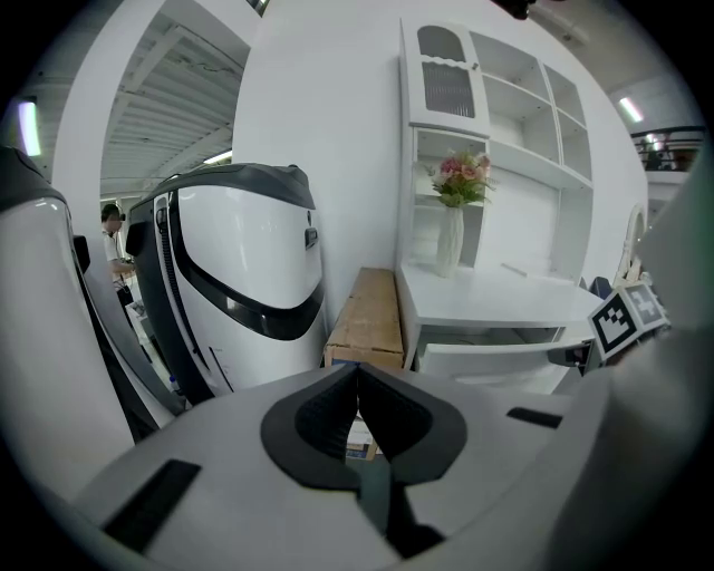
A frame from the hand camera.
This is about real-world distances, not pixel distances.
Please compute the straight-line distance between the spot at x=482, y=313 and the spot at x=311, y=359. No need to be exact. ~52 cm
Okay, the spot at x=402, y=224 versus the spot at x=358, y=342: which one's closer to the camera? The spot at x=358, y=342
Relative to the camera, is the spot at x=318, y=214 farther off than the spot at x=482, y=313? Yes
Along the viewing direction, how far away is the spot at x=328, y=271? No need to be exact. ~93 cm
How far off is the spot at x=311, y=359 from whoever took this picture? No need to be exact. ~55 cm
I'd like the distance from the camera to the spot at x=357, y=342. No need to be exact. ~32 cm
